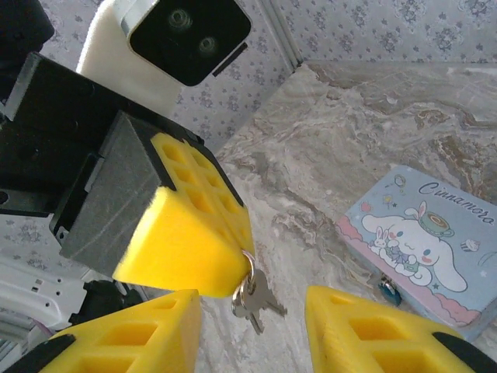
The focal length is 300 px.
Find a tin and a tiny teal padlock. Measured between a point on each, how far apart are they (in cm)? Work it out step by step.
Tin: pixel (432, 242), depth ≈ 32.2 cm
Tiny teal padlock: pixel (389, 291), depth ≈ 35.3 cm
Gap in the image plane ≈ 7.1 cm
Depth gap = 35.3 − 32.2 = 3.1 cm
Distance = √(gap in the image plane² + depth gap²) = √(7.1² + 3.1²) = 7.7 cm
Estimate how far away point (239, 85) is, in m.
0.861
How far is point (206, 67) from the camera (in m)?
0.137
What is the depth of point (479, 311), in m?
0.267
